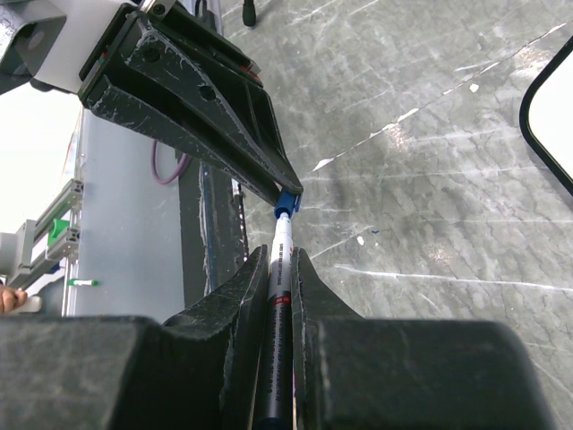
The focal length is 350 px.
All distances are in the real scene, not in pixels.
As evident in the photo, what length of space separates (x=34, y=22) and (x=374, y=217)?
240 mm

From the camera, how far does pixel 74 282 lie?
693 mm

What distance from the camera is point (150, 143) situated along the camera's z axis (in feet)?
1.95

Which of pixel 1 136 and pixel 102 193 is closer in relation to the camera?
pixel 102 193

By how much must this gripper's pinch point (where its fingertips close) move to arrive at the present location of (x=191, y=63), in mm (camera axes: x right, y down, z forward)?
(-47, -95, 29)

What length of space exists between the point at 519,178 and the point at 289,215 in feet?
0.49

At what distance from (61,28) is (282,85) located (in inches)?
10.41

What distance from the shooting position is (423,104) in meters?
0.28

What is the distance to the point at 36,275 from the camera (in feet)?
2.89

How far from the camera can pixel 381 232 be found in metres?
0.28

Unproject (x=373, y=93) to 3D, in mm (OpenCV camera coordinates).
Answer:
(72, -107, 314)

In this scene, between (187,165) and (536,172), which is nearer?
(536,172)

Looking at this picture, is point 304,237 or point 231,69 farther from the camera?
point 304,237

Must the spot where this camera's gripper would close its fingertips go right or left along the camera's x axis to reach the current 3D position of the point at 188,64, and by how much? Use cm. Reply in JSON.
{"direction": "left", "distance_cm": 4.8}

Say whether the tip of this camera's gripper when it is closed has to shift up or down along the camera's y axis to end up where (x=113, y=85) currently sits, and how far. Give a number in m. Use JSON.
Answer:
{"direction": "up", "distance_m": 0.082}

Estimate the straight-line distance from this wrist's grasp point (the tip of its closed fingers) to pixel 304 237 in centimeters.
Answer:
18.4

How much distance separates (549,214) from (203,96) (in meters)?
0.21

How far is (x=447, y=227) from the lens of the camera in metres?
0.25

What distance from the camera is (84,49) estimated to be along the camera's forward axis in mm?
177

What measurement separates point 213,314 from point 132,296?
0.52 meters

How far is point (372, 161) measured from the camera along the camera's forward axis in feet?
0.99

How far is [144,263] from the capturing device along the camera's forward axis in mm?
524

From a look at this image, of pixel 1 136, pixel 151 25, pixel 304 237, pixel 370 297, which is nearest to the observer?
pixel 151 25

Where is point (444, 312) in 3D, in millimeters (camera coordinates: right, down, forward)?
(103, 67, 238)

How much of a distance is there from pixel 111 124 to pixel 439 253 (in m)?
0.73

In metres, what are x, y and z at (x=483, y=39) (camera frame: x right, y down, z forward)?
(0.141, -0.129, 0.258)

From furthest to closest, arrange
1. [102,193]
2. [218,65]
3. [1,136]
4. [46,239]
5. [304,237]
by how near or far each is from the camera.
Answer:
[1,136] → [46,239] → [102,193] → [304,237] → [218,65]
